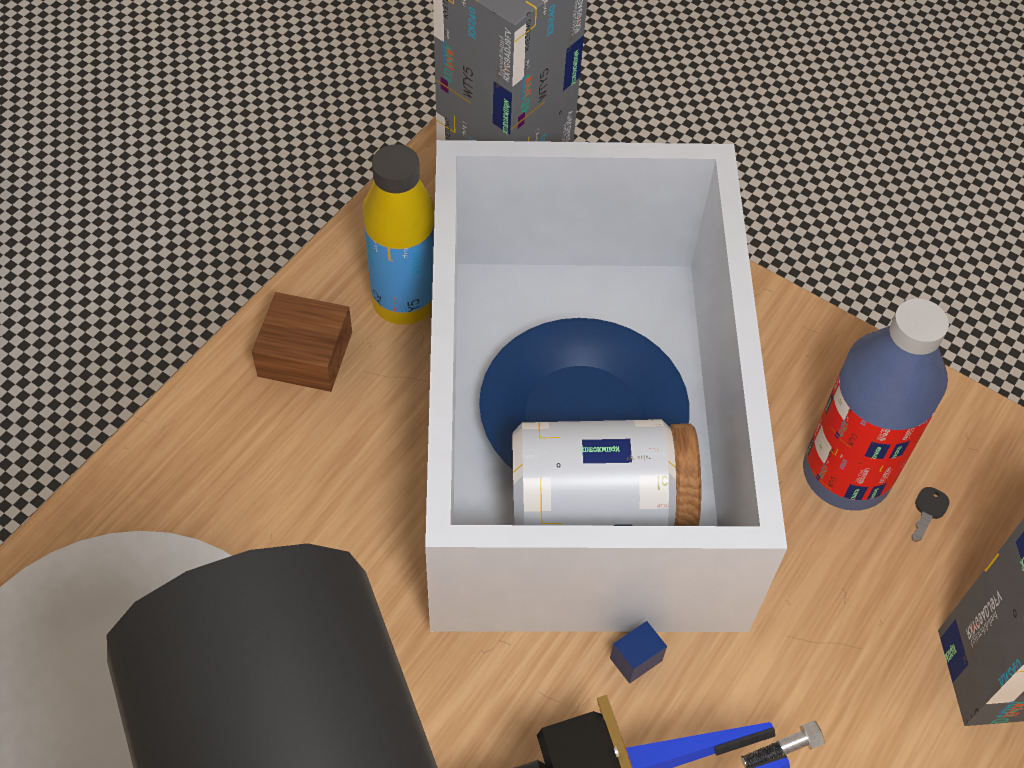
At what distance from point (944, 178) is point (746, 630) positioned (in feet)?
5.180

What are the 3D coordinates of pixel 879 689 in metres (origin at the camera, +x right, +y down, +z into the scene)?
(0.226, 0.188, 0.830)

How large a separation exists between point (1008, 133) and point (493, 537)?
183.9 cm

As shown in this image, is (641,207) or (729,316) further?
(641,207)

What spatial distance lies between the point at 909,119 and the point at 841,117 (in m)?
0.117

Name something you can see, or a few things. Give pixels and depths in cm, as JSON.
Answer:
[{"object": "bolt", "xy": [787, 744], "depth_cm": 67.7}, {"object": "bottle", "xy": [399, 237], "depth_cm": 88.3}]

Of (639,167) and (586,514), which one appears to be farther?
(639,167)

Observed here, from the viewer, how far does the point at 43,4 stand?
2.392 metres

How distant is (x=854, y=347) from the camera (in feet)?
2.668

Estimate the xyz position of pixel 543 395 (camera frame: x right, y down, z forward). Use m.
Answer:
(0.022, 0.008, 0.930)

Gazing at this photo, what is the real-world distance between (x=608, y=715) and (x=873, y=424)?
247 millimetres

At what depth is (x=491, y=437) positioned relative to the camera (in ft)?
2.934

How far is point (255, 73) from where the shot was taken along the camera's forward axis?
2.316 meters

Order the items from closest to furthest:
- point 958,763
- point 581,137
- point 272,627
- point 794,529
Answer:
1. point 272,627
2. point 958,763
3. point 794,529
4. point 581,137

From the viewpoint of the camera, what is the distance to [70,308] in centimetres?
203.9

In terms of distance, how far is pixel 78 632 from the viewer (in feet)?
2.723

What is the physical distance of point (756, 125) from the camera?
2.285 metres

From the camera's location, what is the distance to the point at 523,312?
97.2cm
